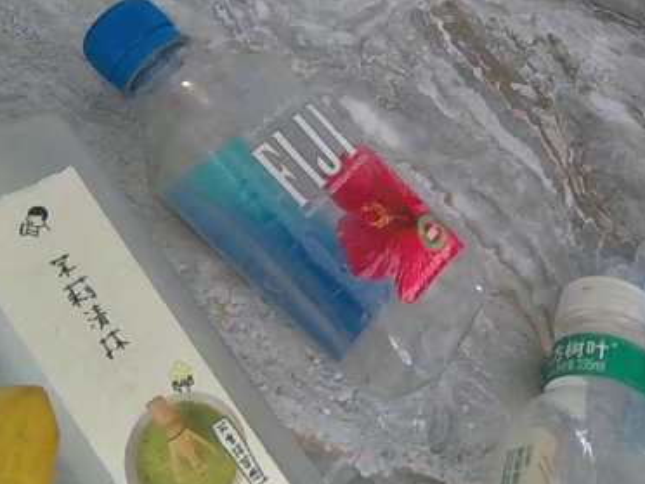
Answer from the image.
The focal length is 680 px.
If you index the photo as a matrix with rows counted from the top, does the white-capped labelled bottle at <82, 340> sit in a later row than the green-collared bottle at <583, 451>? No.
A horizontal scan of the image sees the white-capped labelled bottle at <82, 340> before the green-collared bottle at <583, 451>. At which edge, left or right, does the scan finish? Right.
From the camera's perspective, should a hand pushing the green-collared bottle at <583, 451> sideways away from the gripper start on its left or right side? Left.
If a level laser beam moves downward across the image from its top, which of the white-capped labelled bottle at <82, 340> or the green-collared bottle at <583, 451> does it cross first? The white-capped labelled bottle.
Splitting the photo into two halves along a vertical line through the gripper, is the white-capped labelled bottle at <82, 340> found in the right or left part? Left.
